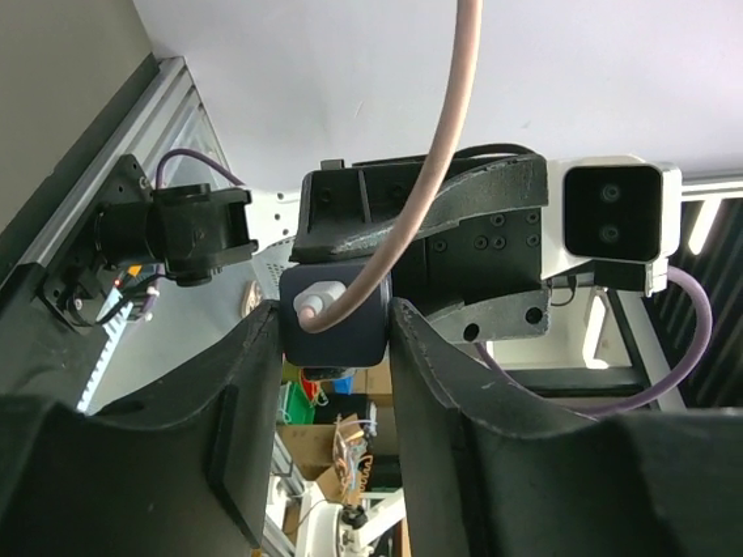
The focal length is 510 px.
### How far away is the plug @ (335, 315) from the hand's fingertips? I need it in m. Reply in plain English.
The distance from the fingertips to the plug @ (335, 315) is 0.016 metres.

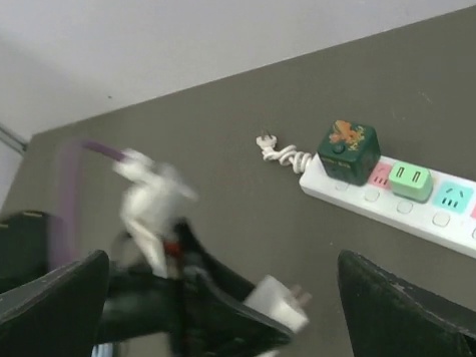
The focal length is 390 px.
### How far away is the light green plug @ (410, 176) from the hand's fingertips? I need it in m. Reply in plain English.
The distance from the fingertips to the light green plug @ (410, 176) is 0.349 metres.

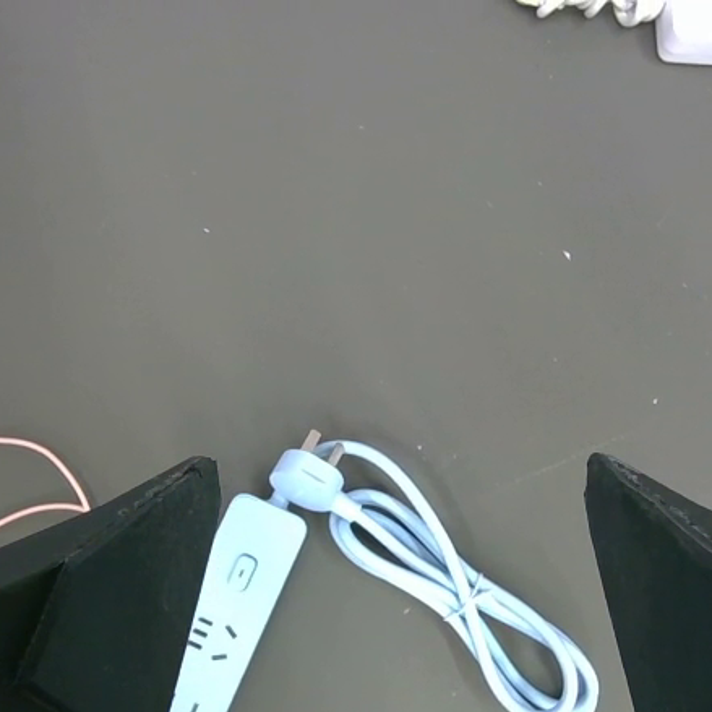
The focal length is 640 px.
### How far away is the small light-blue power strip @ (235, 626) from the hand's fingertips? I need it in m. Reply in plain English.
The distance from the fingertips to the small light-blue power strip @ (235, 626) is 0.221 metres.

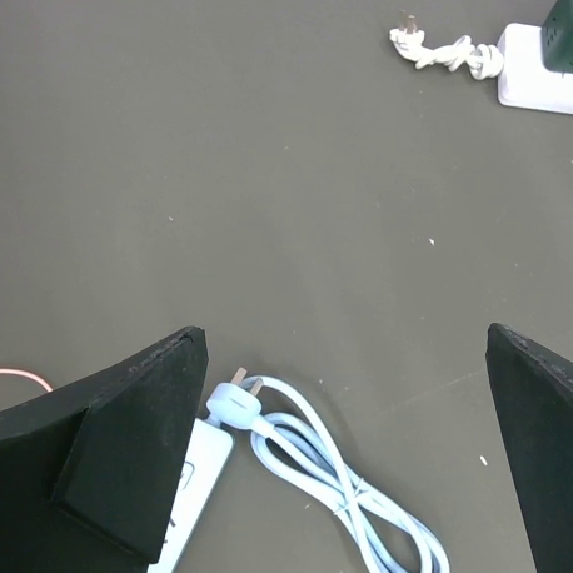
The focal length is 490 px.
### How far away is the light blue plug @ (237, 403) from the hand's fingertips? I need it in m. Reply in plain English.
The distance from the fingertips to the light blue plug @ (237, 403) is 0.215 metres.

